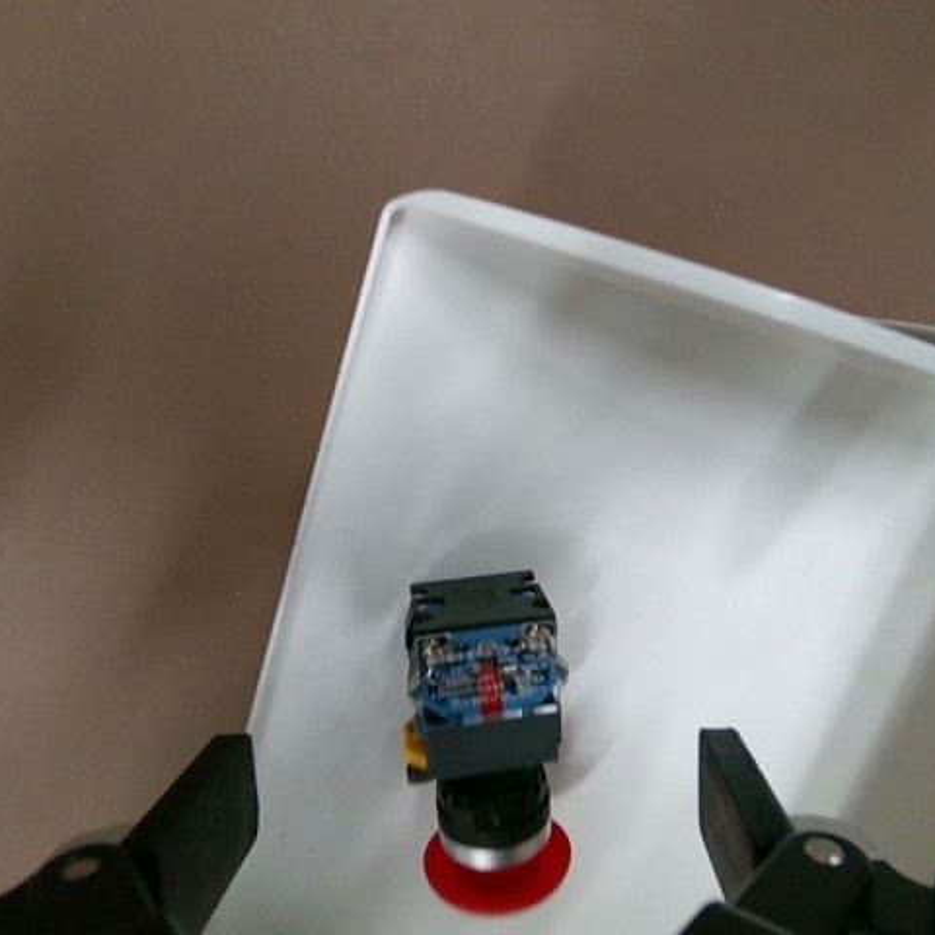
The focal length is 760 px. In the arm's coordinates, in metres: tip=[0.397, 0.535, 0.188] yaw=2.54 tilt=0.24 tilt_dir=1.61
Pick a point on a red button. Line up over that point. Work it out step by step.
Red button: at (491, 711)
Where the gripper would land: (469, 697)
Error right in the picture ≈ 0.006 m
Error up in the picture ≈ -0.003 m
Picture right, in the arm's axes = (cos(yaw), sin(yaw)) = (cos(2.54), sin(2.54)) = (-0.824, 0.566)
Picture up, in the arm's axes = (-sin(yaw), cos(yaw)) = (-0.566, -0.824)
Move = error right × picture right + error up × picture up = 0.006 × (-0.824, 0.566) + (-0.003) × (-0.566, -0.824) = (-0.003, 0.006) m
New position = tip + move = (0.397, 0.535) + (-0.003, 0.006) = (0.394, 0.541) m
Length of the move = √((-0.003)² + 0.006²) = 0.007 m
Lined up to begin with (within 0.02 m)? 0.007 < 0.02, so yes
